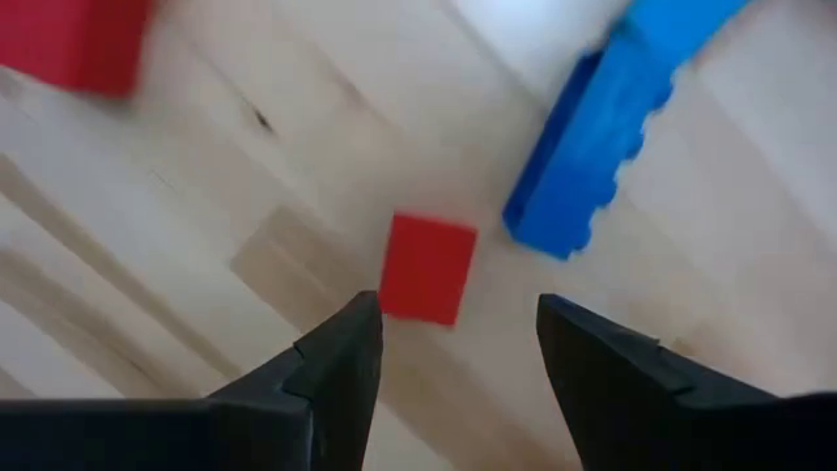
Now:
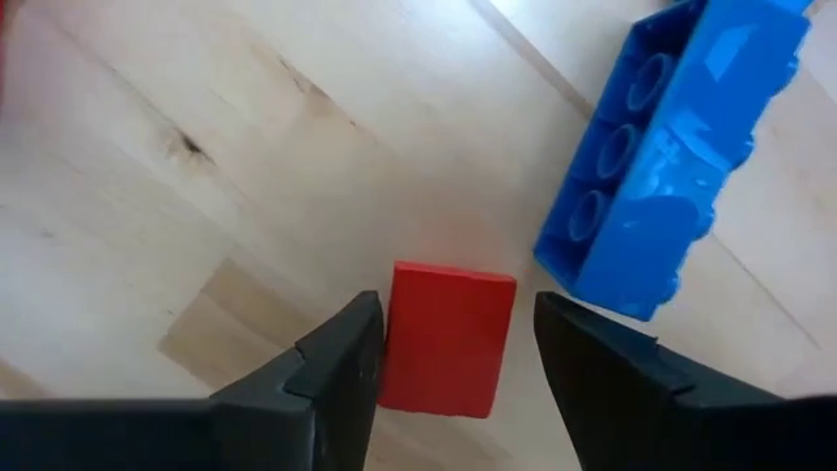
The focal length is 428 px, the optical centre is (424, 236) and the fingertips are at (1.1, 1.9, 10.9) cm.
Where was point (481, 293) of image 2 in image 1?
[453, 234]
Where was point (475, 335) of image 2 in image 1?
[447, 267]
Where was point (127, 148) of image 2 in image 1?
[218, 119]
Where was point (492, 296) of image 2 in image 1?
[461, 237]
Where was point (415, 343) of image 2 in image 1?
[407, 267]
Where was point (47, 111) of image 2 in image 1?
[167, 91]
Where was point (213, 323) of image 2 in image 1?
[268, 251]
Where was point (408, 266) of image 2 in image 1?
[406, 213]
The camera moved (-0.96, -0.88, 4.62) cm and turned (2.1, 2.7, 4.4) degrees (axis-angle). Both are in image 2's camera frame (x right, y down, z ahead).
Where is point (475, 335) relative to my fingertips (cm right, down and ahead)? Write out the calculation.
Same point in image 1: (447, 267)
Lens distortion: small
Without the rotation = (447, 267) rotated by (-2.1, -2.7, -4.4) degrees = (430, 282)
Shift in y = 282 − 335 = -53 px
Pixels from centre = 282 − 236 = 46 px
Depth = (focal length × move down − pixels from centre × move ahead) / shift = (428 × (-0.88) − 46 × 4.62) / (-53) = (-376.64 − 212.52) / (-53) = -589.16 / (-53) = 11.1 cm
Right of the camera = (x − centre x) × depth / focal length = (475 − 424) × 11.1 / 428 = 1.3 cm
Down from the camera = (y − centre y) × depth / focal length = (335 − 236) × 11.1 / 428 = 2.6 cm
From the fingertips = (right, down, depth) − fingertips = (1.3, 2.6, 11.1) − (1.1, 1.9, 10.9) = (0.2, 0.7, 0.2) cm
Between the fingers? yes
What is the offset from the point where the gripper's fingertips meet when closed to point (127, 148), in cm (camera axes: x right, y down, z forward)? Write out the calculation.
Same point in image 1: (218, 119)
Lens distortion: small
Without the rotation = (218, 119) rotated by (-2.1, -2.7, -4.4) degrees = (187, 150)
Shift in x = 187 − 127 = 60 px
Pixels from centre = 187 − 424 = -237 px
Depth = (focal length × move right − pixels from centre × move ahead) / shift = (428 × (-0.96) − (-237) × 4.62) / 60 = (-410.88 − (-1094.94)) / 60 = 684.06 / 60 = 11.4 cm
Right of the camera ≈ -8.1 cm
Down from the camera ≈ -2.4 cm
From the fingertips = (right, down, depth) − fingertips = (-8.1, -2.4, 11.4) − (1.1, 1.9, 10.9) = (-9.2, -4.3, 0.5) cm
Between the fingers? no
